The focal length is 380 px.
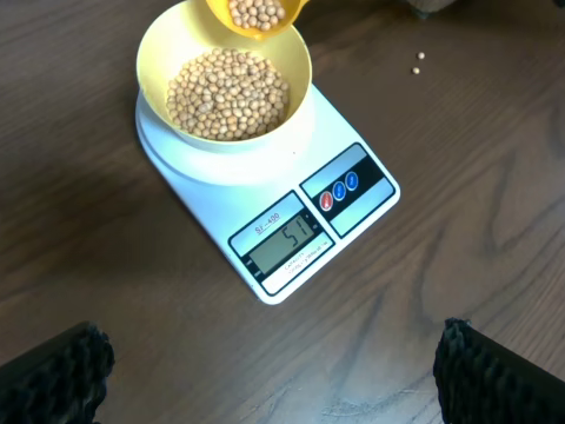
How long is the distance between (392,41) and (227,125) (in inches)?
8.68

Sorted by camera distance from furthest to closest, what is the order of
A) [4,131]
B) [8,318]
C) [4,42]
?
[4,42] > [4,131] > [8,318]

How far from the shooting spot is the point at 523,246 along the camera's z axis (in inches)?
13.45

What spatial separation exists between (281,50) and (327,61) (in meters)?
0.098

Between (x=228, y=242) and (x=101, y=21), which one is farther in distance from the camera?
(x=101, y=21)

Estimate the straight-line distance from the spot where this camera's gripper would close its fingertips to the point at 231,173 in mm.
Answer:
202

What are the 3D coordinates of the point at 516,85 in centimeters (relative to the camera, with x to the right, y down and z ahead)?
(24.3, -13.2, 39.8)

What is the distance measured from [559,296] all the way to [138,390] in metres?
0.353

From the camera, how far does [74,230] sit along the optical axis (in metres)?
0.294

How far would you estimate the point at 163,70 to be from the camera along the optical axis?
279 mm

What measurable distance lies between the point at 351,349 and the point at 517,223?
0.638ft

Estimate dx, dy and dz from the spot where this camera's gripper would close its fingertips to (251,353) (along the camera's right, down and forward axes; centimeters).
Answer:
(-2.1, 7.2, 18.9)

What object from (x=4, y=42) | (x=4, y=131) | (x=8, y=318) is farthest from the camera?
(x=4, y=42)

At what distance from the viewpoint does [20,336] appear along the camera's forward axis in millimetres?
267

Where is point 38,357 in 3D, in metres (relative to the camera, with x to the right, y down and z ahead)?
(-0.051, 0.030, 0.078)

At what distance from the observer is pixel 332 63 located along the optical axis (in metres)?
0.375

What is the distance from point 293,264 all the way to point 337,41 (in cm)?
23.4

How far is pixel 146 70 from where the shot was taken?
0.851ft

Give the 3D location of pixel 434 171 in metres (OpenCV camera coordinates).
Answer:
(0.140, -0.037, 0.353)

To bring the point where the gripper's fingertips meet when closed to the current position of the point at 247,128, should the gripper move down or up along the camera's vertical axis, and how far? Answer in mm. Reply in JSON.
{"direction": "up", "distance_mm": 95}

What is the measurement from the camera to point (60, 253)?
0.944 ft

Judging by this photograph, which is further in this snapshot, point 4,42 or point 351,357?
point 4,42

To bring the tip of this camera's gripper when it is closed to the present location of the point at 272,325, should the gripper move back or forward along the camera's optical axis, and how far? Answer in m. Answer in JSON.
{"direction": "forward", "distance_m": 0.197}

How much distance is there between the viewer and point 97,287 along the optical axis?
284mm

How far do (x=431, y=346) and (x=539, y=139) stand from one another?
239 mm

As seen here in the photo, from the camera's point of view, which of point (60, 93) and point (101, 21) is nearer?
point (60, 93)

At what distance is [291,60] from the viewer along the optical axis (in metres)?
0.287
